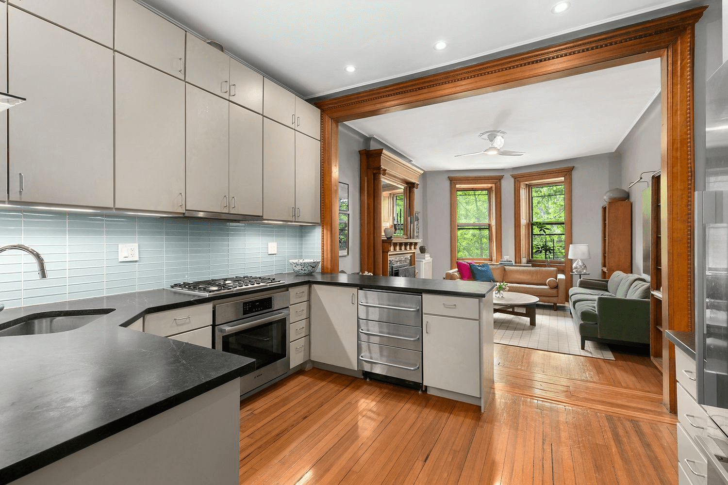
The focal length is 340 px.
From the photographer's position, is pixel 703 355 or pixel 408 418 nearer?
pixel 703 355

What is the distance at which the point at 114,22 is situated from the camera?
1.91 meters

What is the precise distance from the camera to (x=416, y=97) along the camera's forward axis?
10.5 ft

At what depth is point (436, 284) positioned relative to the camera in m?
2.76

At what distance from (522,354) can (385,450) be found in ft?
7.50

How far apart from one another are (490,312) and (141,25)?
3027 mm

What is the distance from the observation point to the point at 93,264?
2119 millimetres

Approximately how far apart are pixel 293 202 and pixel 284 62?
1231 millimetres

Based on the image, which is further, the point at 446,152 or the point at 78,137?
the point at 446,152

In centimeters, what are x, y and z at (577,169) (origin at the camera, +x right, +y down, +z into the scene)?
(403, -138, 643)

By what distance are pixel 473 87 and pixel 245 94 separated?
1915 mm

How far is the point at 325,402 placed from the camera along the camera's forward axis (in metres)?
2.56

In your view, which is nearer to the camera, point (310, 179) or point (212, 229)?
point (212, 229)

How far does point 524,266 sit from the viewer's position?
261 inches

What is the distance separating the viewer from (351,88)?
351 centimetres

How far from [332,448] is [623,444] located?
1736 millimetres

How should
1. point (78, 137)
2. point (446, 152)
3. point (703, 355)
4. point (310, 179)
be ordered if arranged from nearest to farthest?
1. point (703, 355)
2. point (78, 137)
3. point (310, 179)
4. point (446, 152)

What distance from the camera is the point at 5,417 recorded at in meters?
0.64

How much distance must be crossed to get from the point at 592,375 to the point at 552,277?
344 cm

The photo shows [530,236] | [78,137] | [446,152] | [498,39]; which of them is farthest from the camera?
[530,236]

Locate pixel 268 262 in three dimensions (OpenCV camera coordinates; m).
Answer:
(-0.96, 0.20, 3.44)

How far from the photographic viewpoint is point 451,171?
7625 mm

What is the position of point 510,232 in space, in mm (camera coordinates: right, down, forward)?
(3124, -223, 7281)
